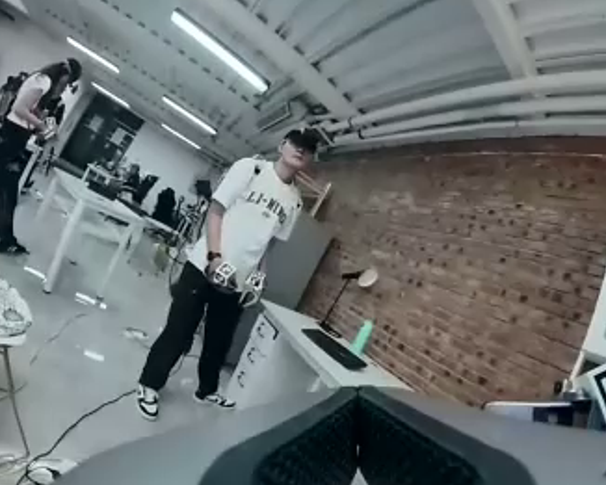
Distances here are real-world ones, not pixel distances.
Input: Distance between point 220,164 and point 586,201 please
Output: 6.38 meters.
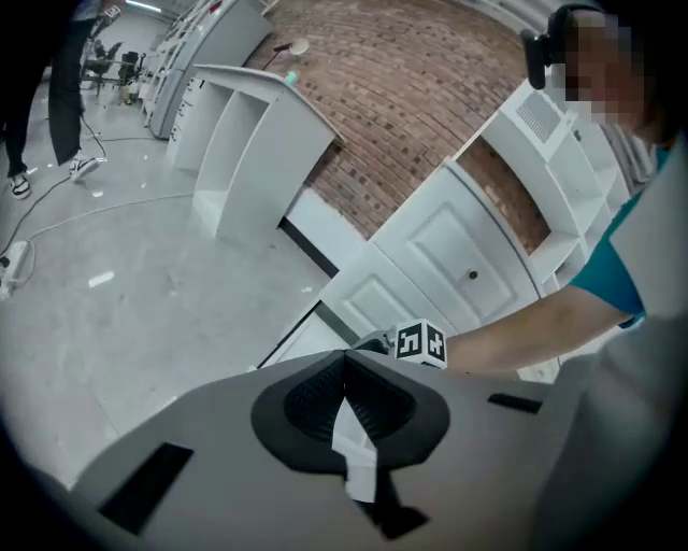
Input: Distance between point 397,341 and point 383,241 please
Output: 0.20 meters.
